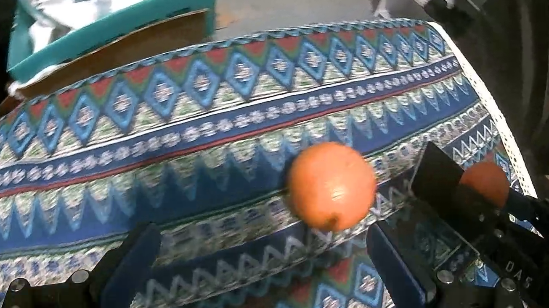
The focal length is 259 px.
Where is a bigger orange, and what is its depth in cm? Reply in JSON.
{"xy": [331, 187], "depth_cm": 15.4}
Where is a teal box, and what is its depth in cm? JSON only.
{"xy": [117, 33], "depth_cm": 29.7}
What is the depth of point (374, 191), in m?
0.160
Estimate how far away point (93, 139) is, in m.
0.177
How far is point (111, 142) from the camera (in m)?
0.181
